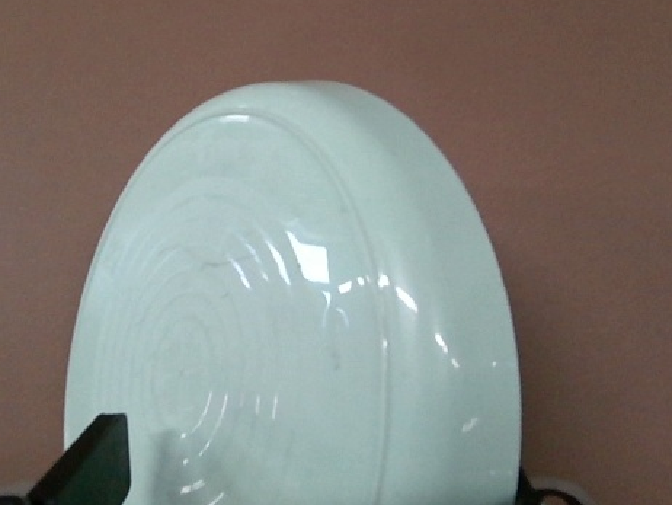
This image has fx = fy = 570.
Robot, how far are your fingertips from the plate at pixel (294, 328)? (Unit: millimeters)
58
